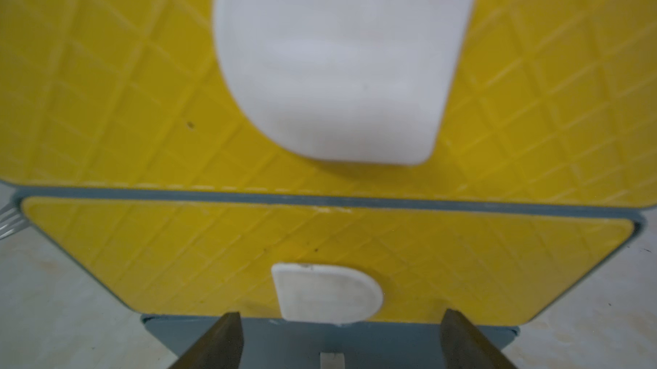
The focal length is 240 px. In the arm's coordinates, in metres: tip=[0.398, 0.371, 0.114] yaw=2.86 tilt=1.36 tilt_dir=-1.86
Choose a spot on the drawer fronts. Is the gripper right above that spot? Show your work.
Drawer fronts: pixel (113, 78)
Where the gripper would land: (345, 316)
Offset right in the picture ≈ -0.052 m
Offset up in the picture ≈ 0.010 m
Picture right, in the arm's axes = (cos(yaw), sin(yaw)) = (cos(2.86), sin(2.86)) = (-0.961, 0.278)
Picture up, in the arm's axes = (-sin(yaw), cos(yaw)) = (-0.278, -0.961)
Move = offset right × picture right + offset up × picture up = -0.052 × (-0.961, 0.278) + 0.010 × (-0.278, -0.961) = (0.047, -0.024) m
Target = tip + move = (0.398, 0.371) + (0.047, -0.024) = (0.445, 0.347) m
Distance to move = √(0.047² + (-0.024)²) = 0.053 m
Lined up (within 0.02 m)? 0.053 ≥ 0.02, so no
